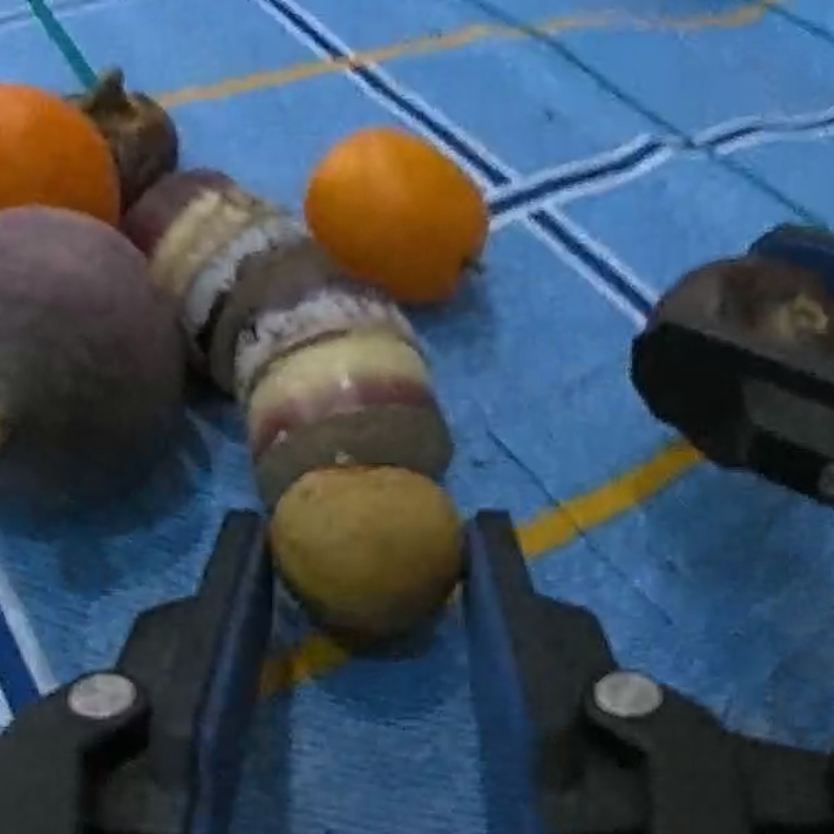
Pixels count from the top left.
First claim: the small orange fruit at (393, 208) is nearer the camera than the small yellow-brown fruit at (371, 548). Second claim: the small yellow-brown fruit at (371, 548) is nearer the camera than the small orange fruit at (393, 208). Which is true, the first claim or the second claim?
A. the first claim B. the second claim
B

Going from the top of the image toward the bottom, which do you get to later: the small yellow-brown fruit at (371, 548) or the small orange fruit at (393, 208)?
A. the small orange fruit B. the small yellow-brown fruit
B

If the small orange fruit at (393, 208) is ranked as less distant from the camera than the small yellow-brown fruit at (371, 548), is that ranking wrong or correct?
A. wrong B. correct
A

